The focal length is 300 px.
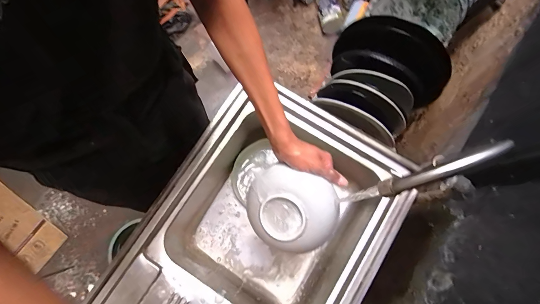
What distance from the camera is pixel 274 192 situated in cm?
49.7

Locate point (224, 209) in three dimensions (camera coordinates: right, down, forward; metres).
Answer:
(-0.128, 0.160, 0.831)

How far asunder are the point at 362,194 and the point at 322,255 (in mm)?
429

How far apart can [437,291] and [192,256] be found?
555mm

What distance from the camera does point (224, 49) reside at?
0.45 m

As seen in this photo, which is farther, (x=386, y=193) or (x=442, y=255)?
(x=442, y=255)

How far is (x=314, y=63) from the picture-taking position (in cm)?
156.4

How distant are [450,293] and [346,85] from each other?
1.413 ft

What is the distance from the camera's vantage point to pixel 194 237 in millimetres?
810

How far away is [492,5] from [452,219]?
110.2cm

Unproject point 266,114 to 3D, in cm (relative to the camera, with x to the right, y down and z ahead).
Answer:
(-0.6, -6.0, 48.4)

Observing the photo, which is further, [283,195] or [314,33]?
[314,33]

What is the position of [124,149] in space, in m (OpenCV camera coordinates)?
(-0.243, -0.003, 0.500)

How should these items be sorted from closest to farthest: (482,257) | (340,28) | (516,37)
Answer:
1. (482,257)
2. (516,37)
3. (340,28)

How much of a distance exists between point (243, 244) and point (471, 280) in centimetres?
52.3

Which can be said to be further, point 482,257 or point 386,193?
point 482,257

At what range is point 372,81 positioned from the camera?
0.65m

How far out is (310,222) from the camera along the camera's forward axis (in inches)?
19.51

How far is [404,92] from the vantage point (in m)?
0.64

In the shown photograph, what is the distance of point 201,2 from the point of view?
0.43m

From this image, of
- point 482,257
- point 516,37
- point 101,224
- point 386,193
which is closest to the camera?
point 386,193

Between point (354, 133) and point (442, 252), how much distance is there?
298mm

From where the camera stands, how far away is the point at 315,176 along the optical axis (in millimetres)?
495
